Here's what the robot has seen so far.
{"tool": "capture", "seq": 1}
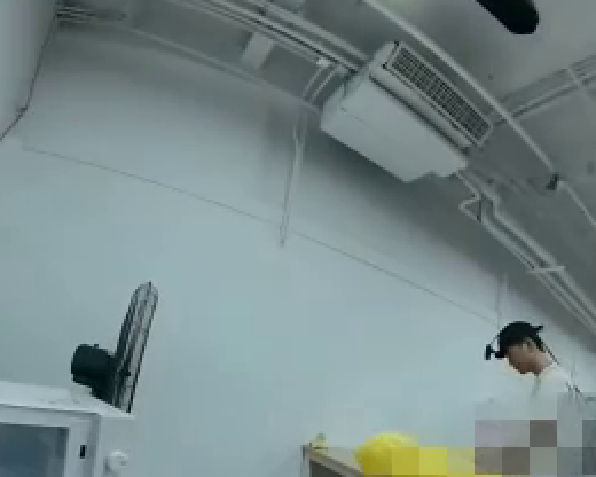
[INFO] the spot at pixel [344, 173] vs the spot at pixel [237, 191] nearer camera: the spot at pixel [237, 191]
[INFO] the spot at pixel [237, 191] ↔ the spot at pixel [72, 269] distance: 1.10 m
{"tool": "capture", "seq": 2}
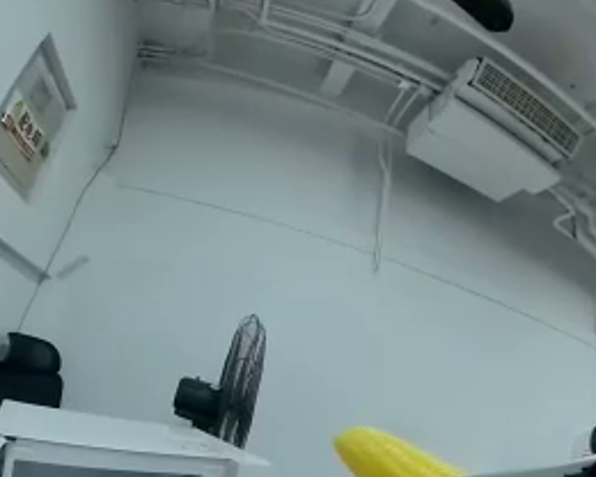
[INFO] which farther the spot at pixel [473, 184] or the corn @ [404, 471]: the spot at pixel [473, 184]
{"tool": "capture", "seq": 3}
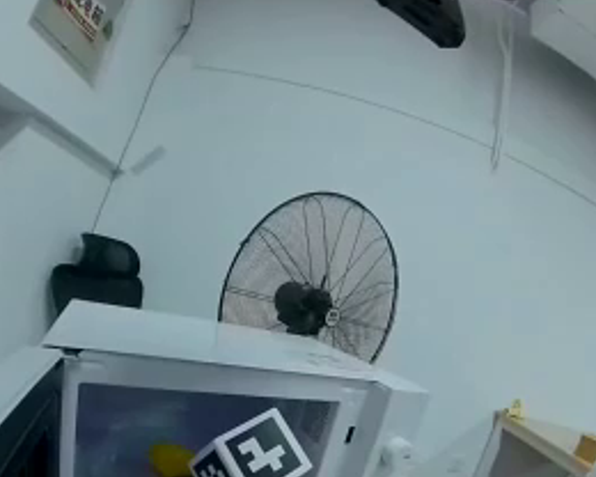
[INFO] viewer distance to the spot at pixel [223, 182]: 1.72 m
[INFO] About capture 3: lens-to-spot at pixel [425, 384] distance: 1.67 m
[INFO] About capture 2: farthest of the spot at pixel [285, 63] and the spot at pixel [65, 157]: the spot at pixel [285, 63]
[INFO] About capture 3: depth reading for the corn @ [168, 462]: 0.35 m
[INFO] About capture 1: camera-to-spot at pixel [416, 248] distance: 2.97 m
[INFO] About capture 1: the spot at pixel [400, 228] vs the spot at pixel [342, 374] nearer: the spot at pixel [342, 374]
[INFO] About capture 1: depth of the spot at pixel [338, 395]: 2.21 m
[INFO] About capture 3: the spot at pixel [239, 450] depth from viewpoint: 0.23 m
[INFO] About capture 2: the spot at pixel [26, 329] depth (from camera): 1.35 m
